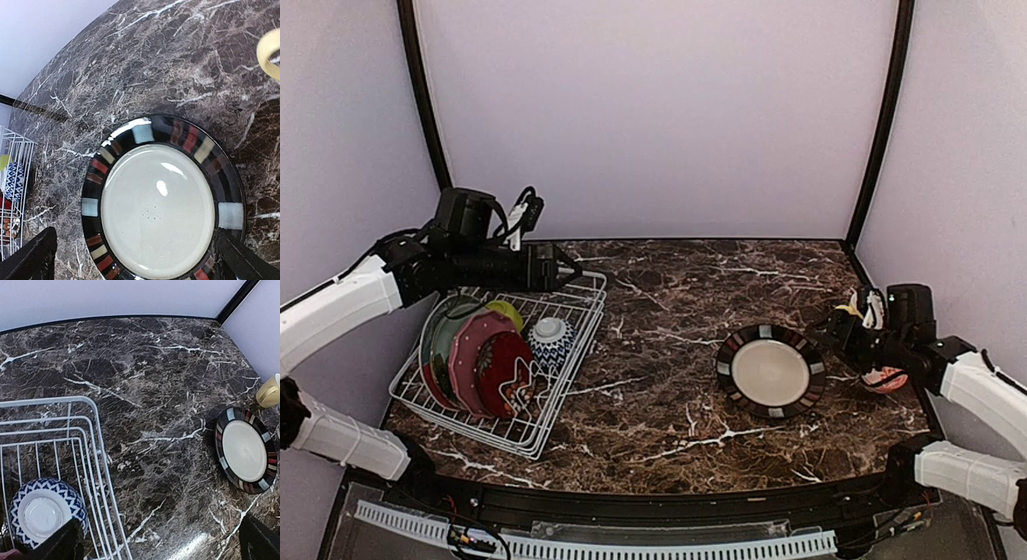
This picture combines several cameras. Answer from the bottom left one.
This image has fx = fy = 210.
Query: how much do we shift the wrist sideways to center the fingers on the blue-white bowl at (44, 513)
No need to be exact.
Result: Left by 13 cm.
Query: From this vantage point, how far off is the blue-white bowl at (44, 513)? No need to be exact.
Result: 20 cm.
